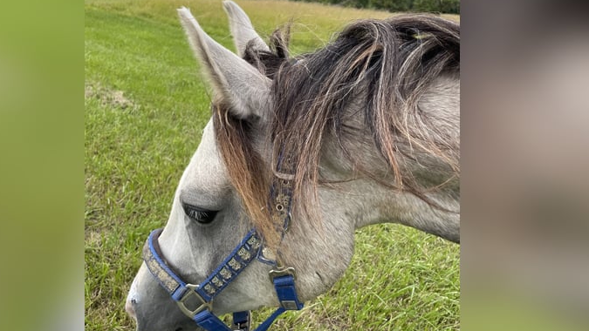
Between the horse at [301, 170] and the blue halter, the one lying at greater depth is the blue halter.
